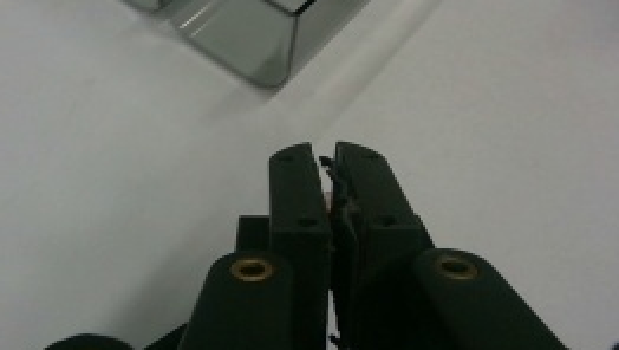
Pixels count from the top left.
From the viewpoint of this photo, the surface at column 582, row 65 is 228 millimetres away.
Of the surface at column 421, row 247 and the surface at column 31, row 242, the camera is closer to the surface at column 421, row 247.
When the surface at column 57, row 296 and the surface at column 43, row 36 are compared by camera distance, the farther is the surface at column 43, row 36.
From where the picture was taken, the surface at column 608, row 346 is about 168 millimetres away.
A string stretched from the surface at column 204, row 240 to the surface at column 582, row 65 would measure 178 millimetres.
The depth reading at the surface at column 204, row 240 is 163 millimetres.
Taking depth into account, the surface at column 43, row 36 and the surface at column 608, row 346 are 228 millimetres apart.
